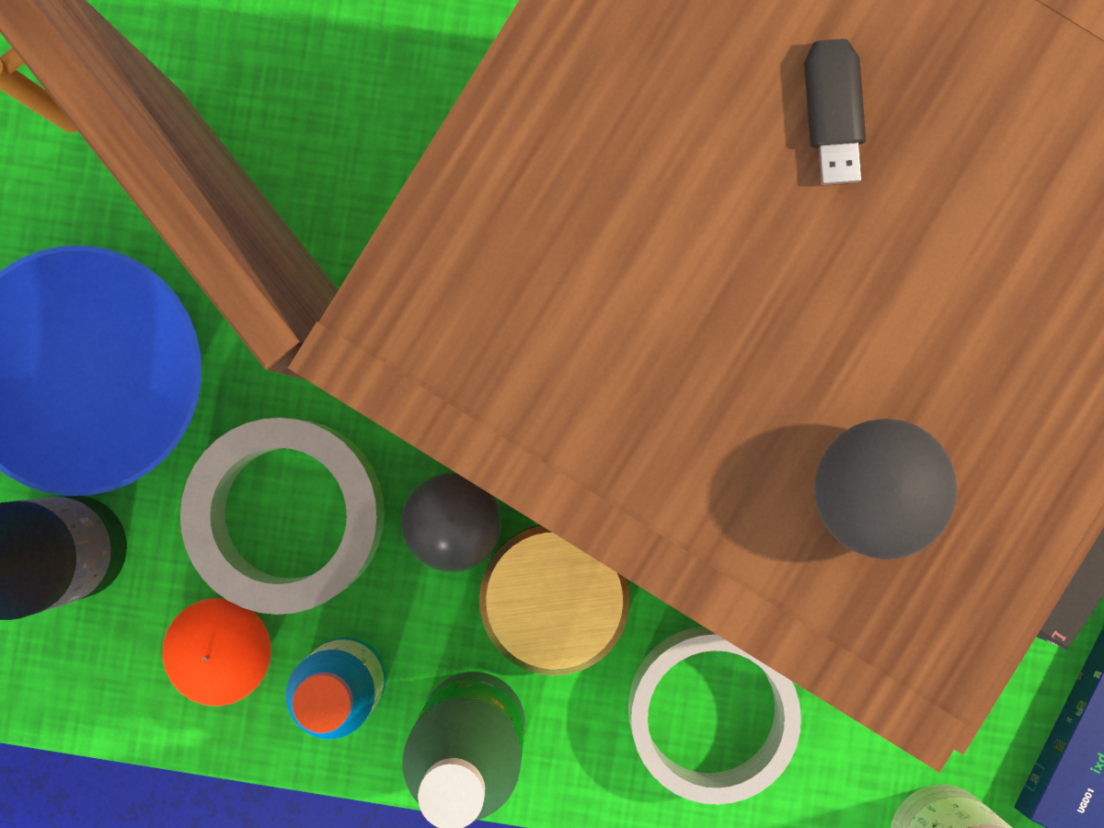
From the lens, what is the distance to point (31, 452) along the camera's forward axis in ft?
3.542

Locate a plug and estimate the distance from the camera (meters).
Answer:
(835, 109), 0.589 meters

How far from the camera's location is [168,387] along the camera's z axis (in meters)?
1.088

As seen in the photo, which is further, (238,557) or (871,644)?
(238,557)

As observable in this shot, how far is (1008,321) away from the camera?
59.8 cm

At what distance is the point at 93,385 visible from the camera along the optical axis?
1096mm

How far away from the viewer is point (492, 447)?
59.7cm

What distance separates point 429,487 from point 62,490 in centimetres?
20.6

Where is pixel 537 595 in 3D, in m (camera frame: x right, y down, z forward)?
(-0.008, 0.102, 1.062)

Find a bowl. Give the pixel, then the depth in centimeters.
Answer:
(91, 370), 109.6 centimeters

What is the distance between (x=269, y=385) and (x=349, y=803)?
74.3 centimetres

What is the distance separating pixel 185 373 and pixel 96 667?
7.09 inches

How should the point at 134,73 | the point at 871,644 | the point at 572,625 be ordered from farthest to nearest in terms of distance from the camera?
the point at 572,625
the point at 134,73
the point at 871,644

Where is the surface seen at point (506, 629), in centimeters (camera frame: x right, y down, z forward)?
(-2.6, 12.1, 106.2)

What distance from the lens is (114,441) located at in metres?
1.092

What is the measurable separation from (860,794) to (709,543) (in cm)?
54.4

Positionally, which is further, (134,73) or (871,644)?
(134,73)

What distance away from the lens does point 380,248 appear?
0.599 meters

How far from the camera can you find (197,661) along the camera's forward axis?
3.418 feet
